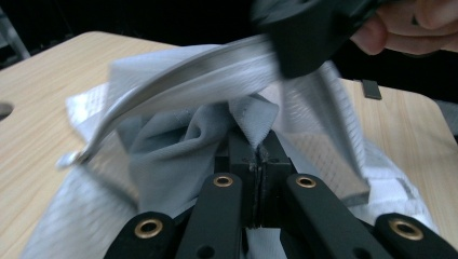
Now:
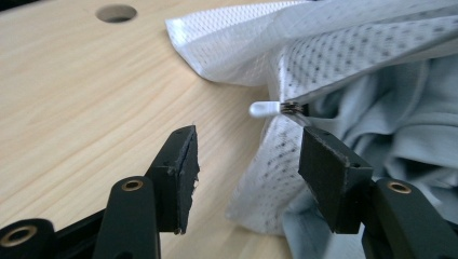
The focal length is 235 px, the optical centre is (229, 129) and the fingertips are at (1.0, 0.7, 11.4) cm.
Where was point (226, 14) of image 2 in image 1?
[120, 85]
